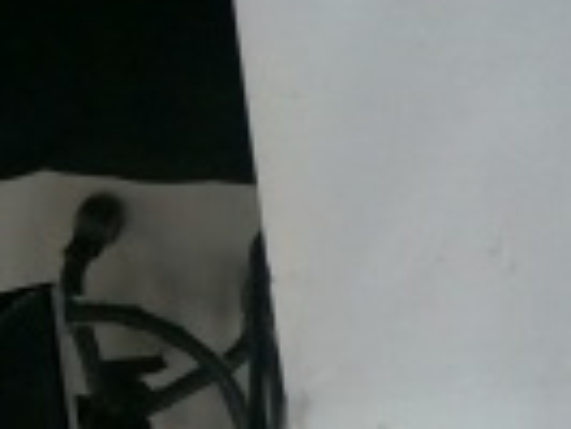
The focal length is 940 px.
Q1. How far is point <165, 259> from where the picture was taken? Use centimeters. Just the number.
A1. 131.7

Q2. distance point <538, 100> and point <418, 165>
Use centimeters. Just the number.
A2. 5.8

Q3. Estimate the distance between the camera and point <311, 45>. Use centimeters. Just the number.
A3. 39.5

Q4. Which is farther away in this picture, point <452, 353> or point <165, 426>?
A4. point <165, 426>

Q5. How far off is point <405, 165> from whoever took this picture? Use centimeters. Just the number.
A5. 40.8

Q6. distance from camera to point <418, 165>? Use centimeters. Just the number.
A6. 40.7

